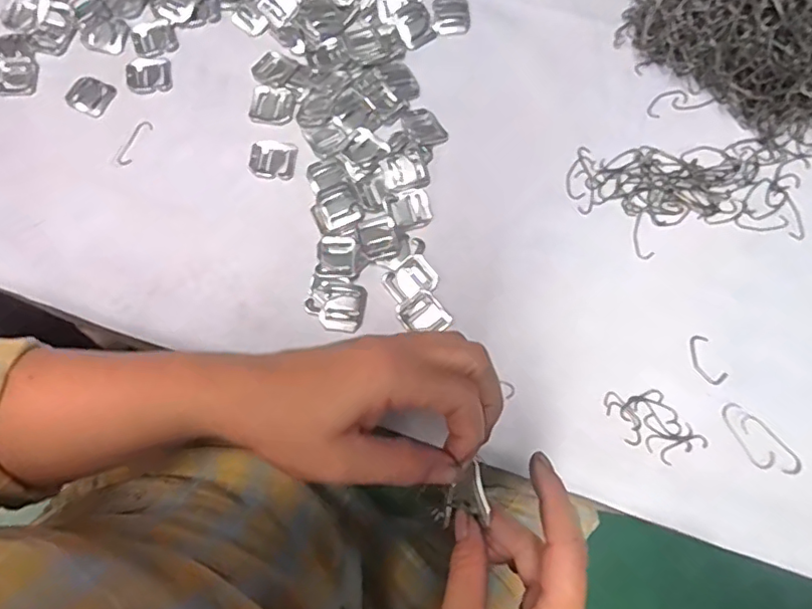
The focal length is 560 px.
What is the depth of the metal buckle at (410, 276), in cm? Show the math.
Opposite edges: (391, 296), (431, 266)
Physical size ≈ 3.6 cm
Size in the image = √((431 − 391)² + (296 − 266)²) = 50 px
Depth = focal length × physical size ÷ size in the image = 560 × 3.6 ÷ 50 = 40.3 cm
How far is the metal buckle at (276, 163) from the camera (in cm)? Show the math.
Opposite edges: (248, 159), (296, 159)
Physical size ≈ 3.8 cm
Size in the image = 296 − 248 = 48 px
Depth = focal length × physical size ÷ size in the image = 560 × 3.8 ÷ 48 = 44.3 cm
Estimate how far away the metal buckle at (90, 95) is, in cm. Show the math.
Opposite edges: (72, 85), (107, 107)
Physical size ≈ 3.5 cm
Size in the image = √((107 − 72)² + (107 − 85)²) = 41 px
Depth = focal length × physical size ÷ size in the image = 560 × 3.5 ÷ 41 = 47.8 cm
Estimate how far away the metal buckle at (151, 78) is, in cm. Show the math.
Opposite edges: (125, 76), (171, 76)
Physical size ≈ 3.9 cm
Size in the image = 171 − 125 = 46 px
Depth = focal length × physical size ÷ size in the image = 560 × 3.9 ÷ 46 = 47.5 cm
